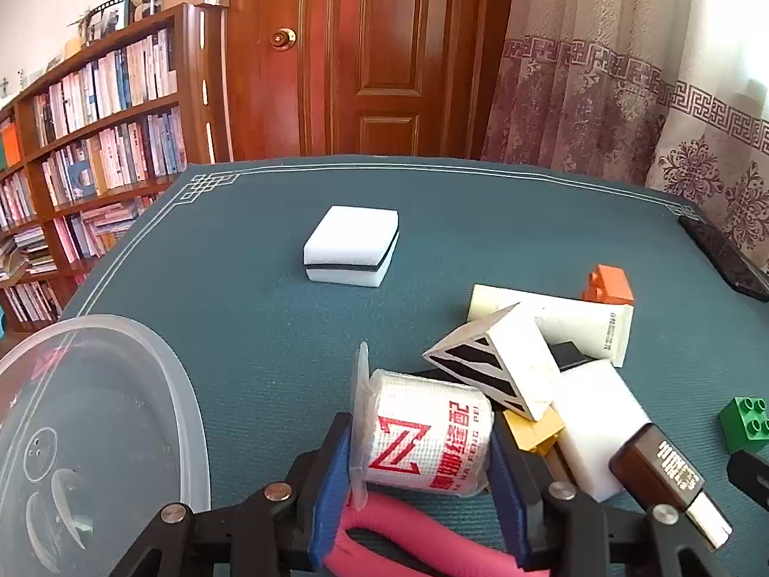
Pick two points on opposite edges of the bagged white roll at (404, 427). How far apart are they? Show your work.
Physical size ≈ 4.2 cm
Edges: (352, 425), (490, 432)
Apparent size = √((490 - 352)² + (432 - 425)²) = 138 px
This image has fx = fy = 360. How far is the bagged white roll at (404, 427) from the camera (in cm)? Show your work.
Depth = focal length × physical size / apparent size = 360 × 4.2 / 138 = 11.0 cm
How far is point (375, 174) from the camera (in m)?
0.37
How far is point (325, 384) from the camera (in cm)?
17.3
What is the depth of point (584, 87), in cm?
42.7
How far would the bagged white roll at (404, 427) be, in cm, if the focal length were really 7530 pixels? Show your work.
Depth = focal length × physical size / apparent size = 7530 × 4.2 / 138 = 229.2 cm
